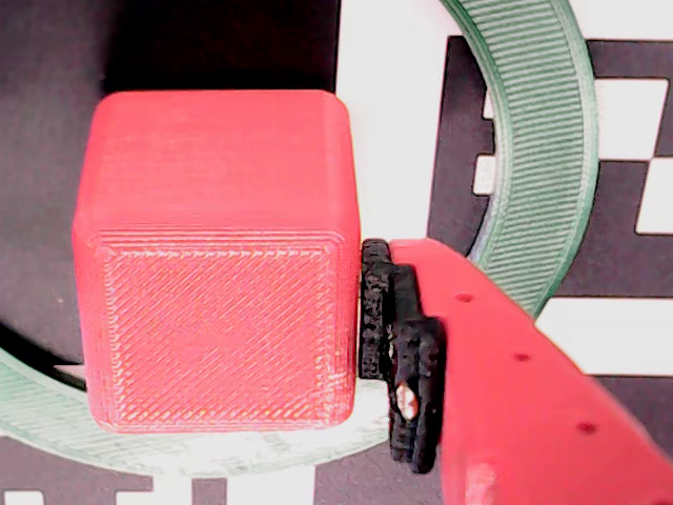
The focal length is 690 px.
What's the depth of pixel (104, 83) in this frame? Roughly is fine. Answer: 3 in.
